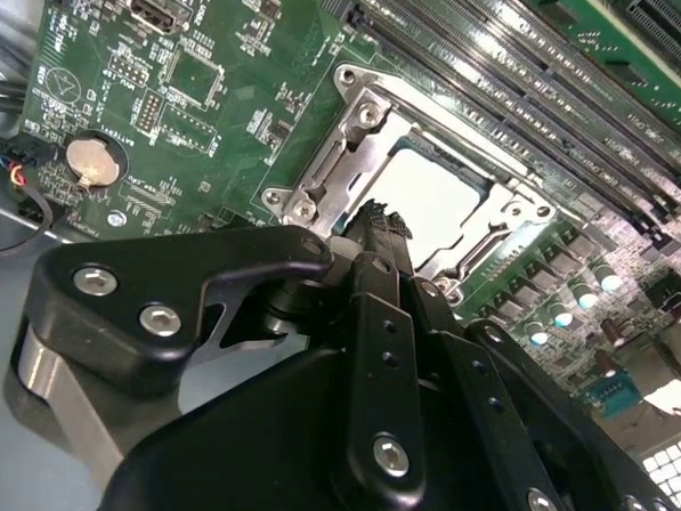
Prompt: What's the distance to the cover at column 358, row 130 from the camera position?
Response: I'd say 16.2 cm.

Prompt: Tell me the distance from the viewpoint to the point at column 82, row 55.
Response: About 15.7 cm from the camera.

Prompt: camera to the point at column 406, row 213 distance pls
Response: That's 17.7 cm.

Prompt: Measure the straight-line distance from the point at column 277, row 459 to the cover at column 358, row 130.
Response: Best guess: 12.5 cm.

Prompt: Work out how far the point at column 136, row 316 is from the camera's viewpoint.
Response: 6.8 cm, roughly.

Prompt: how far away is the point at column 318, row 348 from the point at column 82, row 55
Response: Roughly 14.1 cm in a straight line.

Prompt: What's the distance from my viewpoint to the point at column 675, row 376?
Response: Around 19.3 cm.

